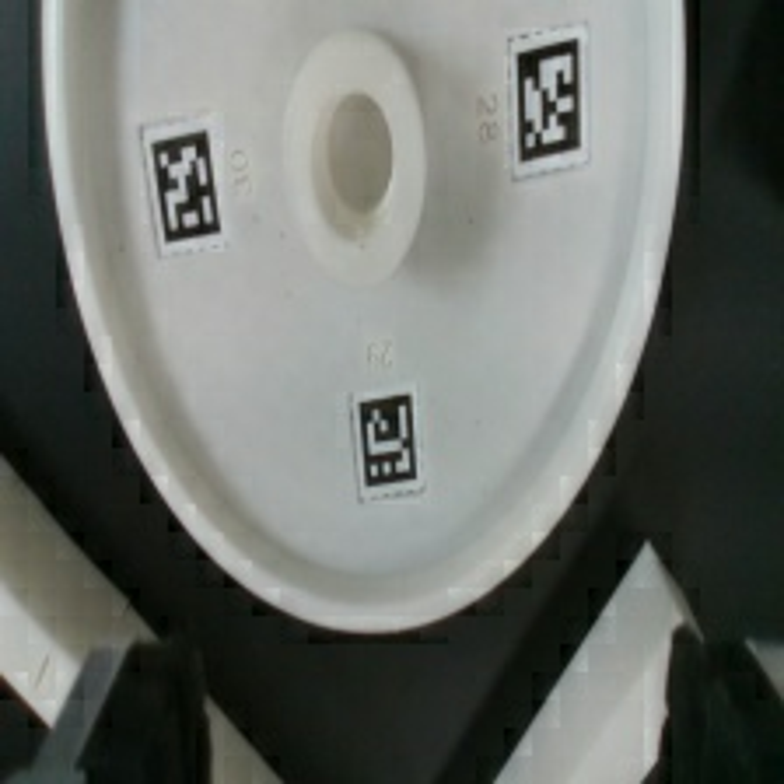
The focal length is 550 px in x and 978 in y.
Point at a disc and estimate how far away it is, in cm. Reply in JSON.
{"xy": [351, 376], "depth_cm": 20.7}
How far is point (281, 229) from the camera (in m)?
0.198
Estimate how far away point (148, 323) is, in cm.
20.5
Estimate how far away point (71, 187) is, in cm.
18.5
